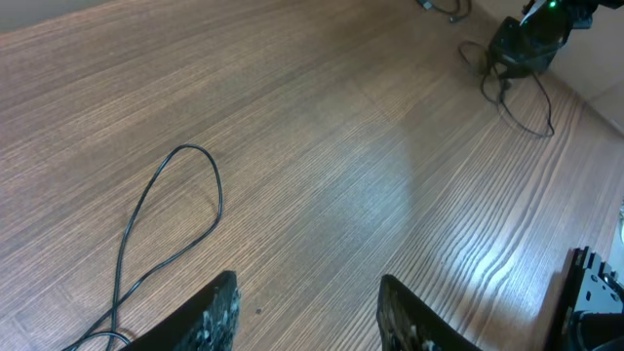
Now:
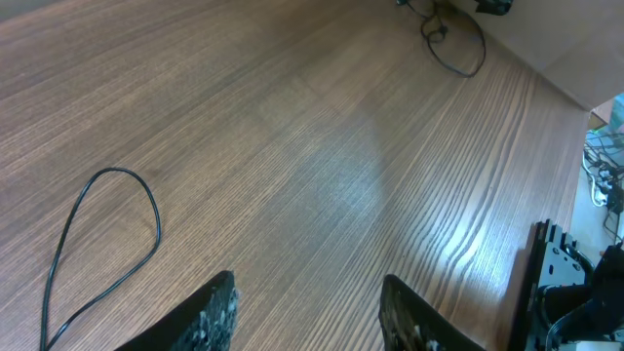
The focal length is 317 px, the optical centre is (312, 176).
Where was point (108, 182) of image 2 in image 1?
[178, 159]
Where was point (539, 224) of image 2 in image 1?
[577, 250]
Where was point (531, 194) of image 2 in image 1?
[570, 220]
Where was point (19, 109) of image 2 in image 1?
[107, 84]
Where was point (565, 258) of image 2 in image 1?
[604, 287]
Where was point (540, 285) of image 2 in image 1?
[576, 309]
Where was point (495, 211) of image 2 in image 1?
[533, 231]
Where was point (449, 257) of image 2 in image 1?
[485, 270]
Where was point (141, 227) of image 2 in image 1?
[204, 203]
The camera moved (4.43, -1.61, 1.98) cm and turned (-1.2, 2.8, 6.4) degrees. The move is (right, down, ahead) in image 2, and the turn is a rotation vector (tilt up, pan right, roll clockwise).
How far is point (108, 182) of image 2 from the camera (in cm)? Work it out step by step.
Match in image 1: (178, 159)
Lens distortion: small
Without the rotation = (178, 159) rotated by (1.2, -2.8, -6.4) degrees = (158, 168)
Parallax in x = 158 - 108 = 50 px
Pixels from centre = 158 - 312 = -154 px
Depth = (focal length * move right - pixels from centre * move ahead) / parallax = (317 * 4.43 - (-154) * 1.98) / 50 = (1404.31 - (-304.92)) / 50 = 1709.23 / 50 = 34.2 cm
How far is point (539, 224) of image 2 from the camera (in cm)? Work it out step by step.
Match in image 1: (577, 250)
Lens distortion: small
Without the rotation = (577, 250) rotated by (1.2, -2.8, -6.4) degrees = (557, 213)
Parallax in x = 557 - 539 = 18 px
Pixels from centre = 557 - 312 = 245 px
Depth = (focal length * move right - pixels from centre * move ahead) / parallax = (317 * 4.43 - 245 * 1.98) / 18 = (1404.31 - 485.1) / 18 = 919.21 / 18 = 51.1 cm
